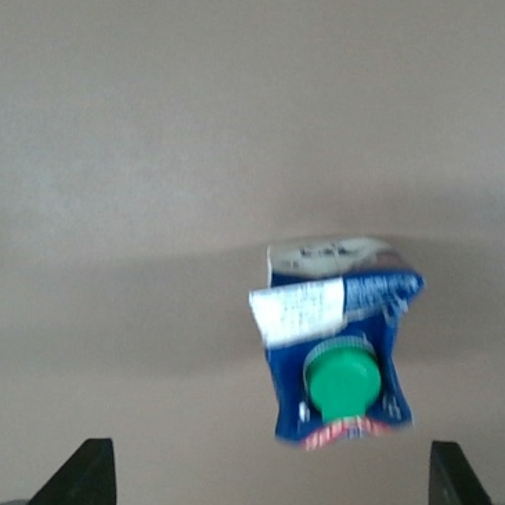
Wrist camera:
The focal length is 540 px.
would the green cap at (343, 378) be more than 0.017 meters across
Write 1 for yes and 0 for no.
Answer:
1
